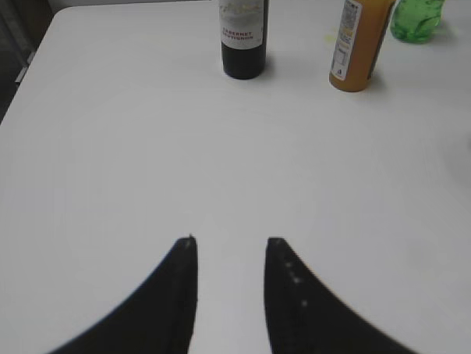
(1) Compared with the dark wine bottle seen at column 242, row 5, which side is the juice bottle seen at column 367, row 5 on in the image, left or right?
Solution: Right.
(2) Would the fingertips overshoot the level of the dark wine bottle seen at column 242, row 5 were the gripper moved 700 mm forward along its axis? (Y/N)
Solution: Y.
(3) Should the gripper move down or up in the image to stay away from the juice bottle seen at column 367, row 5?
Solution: Down.
